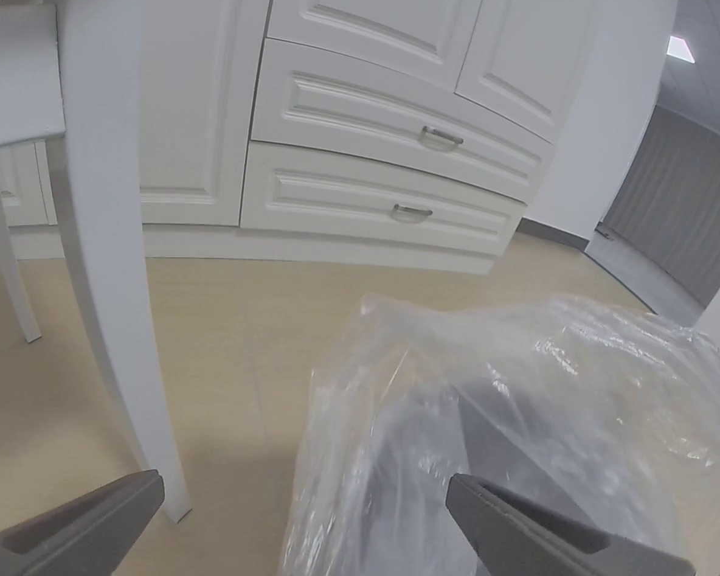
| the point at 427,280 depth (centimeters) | 86.6 |
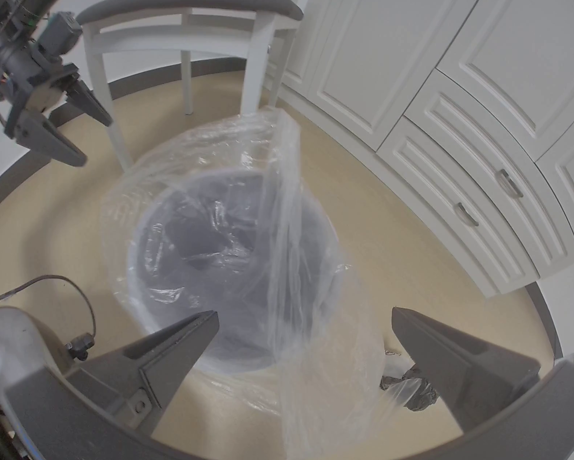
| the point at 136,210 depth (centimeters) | 41.6 |
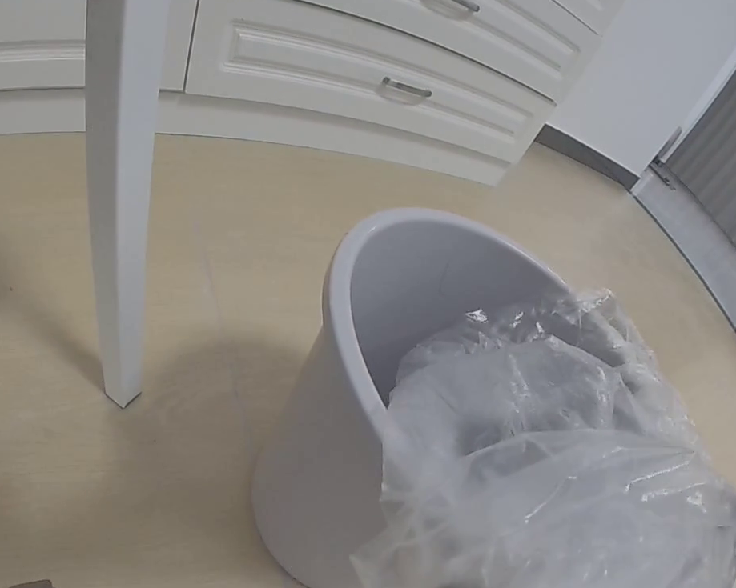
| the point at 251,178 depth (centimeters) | 67.1 |
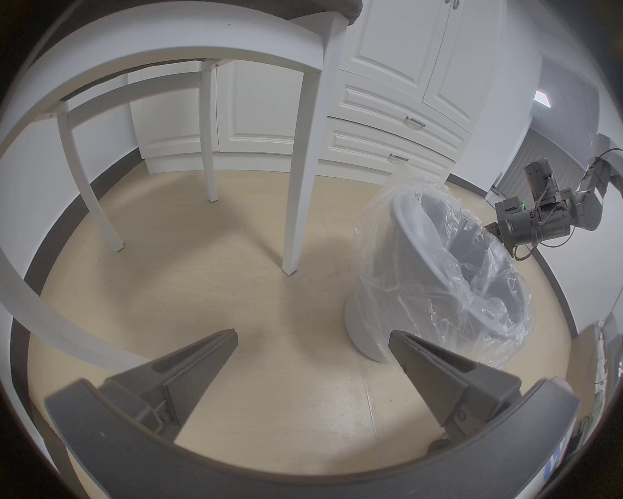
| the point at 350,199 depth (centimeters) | 64.5 |
